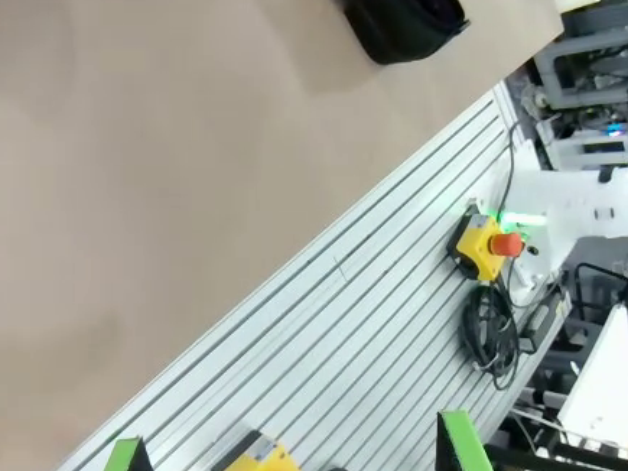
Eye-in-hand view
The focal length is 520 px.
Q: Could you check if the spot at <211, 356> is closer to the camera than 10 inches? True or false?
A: false
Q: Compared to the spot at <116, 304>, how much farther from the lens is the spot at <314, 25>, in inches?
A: Something like 4.5 inches.
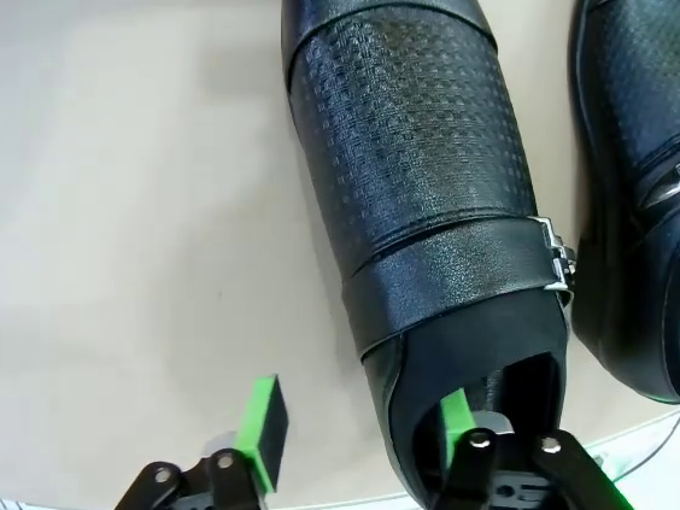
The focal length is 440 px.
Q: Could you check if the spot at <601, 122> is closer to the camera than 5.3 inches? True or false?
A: false
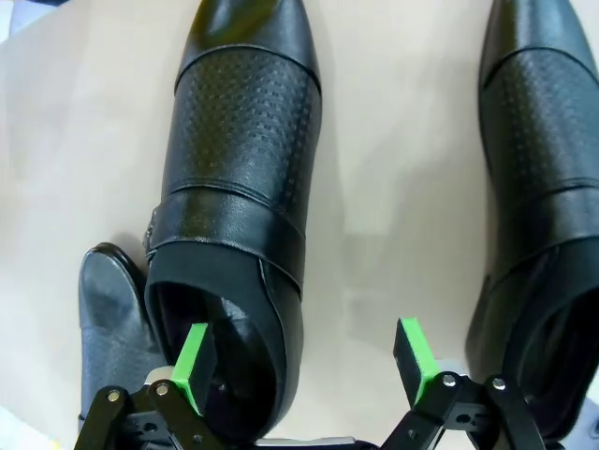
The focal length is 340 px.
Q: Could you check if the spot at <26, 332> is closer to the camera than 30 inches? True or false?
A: true
